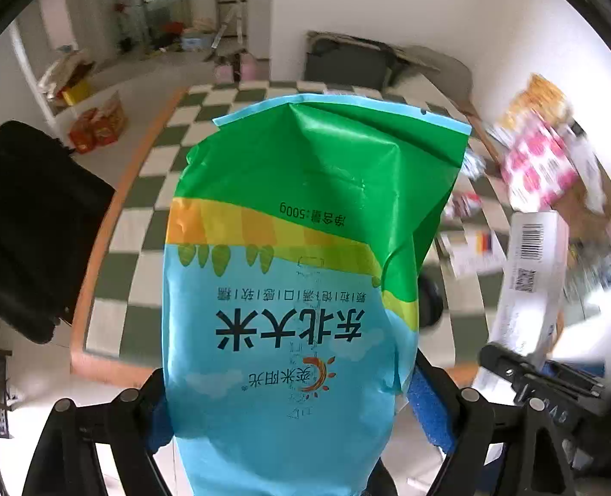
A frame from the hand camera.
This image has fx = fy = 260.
Query: What's the straight distance from the spot at pixel (90, 372) over to the green-and-blue rice bag seen at (296, 277)? Answer in a sentence.
Result: Measured in 3D, the distance from the spot at pixel (90, 372) to the green-and-blue rice bag seen at (296, 277) is 37 centimeters.
Query: Tell me the distance from the viewpoint to the spot at pixel (272, 486). Answer in a sentence.
Result: Looking through the camera, the spot at pixel (272, 486) is about 7 centimeters away.
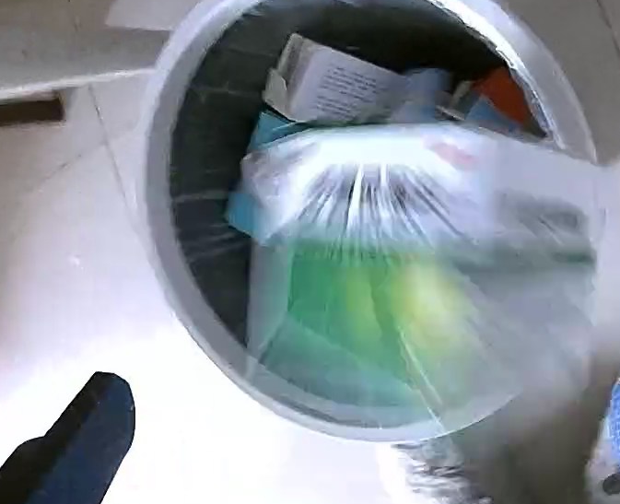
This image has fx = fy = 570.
Query: What's the straight distance from the spot at pixel (224, 381) over to the spot at pixel (347, 105)? Answer in a sentence.
Result: Measured in 3D, the distance from the spot at pixel (224, 381) to the spot at pixel (347, 105) is 45 centimeters.
Query: Tell me the distance from the viewpoint to the spot at pixel (243, 236). Answer in a sentence.
Result: Looking through the camera, the spot at pixel (243, 236) is about 35 centimeters away.
